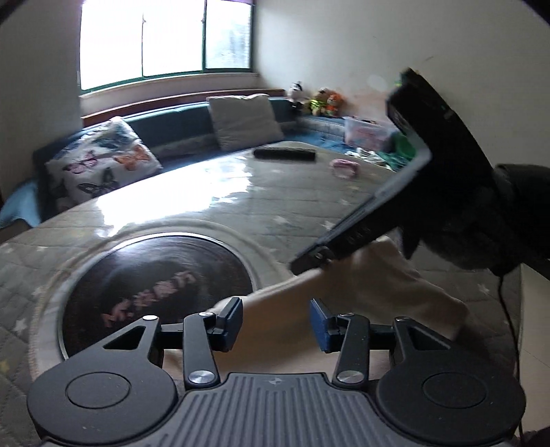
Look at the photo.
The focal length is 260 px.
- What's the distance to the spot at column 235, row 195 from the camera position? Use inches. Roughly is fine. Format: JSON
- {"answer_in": 17}
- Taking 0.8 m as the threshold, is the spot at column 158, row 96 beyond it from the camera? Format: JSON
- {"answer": true}
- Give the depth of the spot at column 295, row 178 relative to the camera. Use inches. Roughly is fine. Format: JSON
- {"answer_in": 20}
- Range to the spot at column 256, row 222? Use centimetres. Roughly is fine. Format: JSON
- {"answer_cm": 36}
